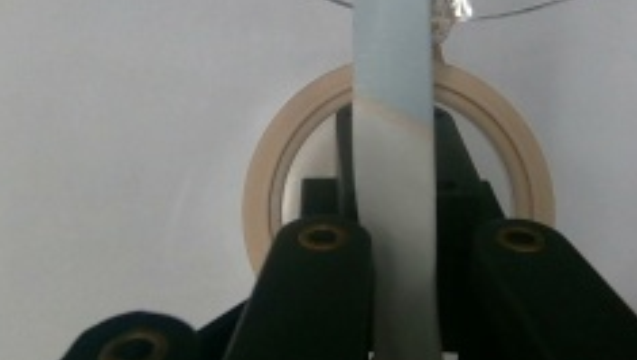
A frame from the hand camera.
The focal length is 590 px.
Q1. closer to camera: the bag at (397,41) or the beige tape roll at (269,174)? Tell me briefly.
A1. It looks like the bag is nearer.

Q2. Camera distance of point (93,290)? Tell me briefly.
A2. About 233 mm.

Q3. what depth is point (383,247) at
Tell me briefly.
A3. Close to 87 mm.

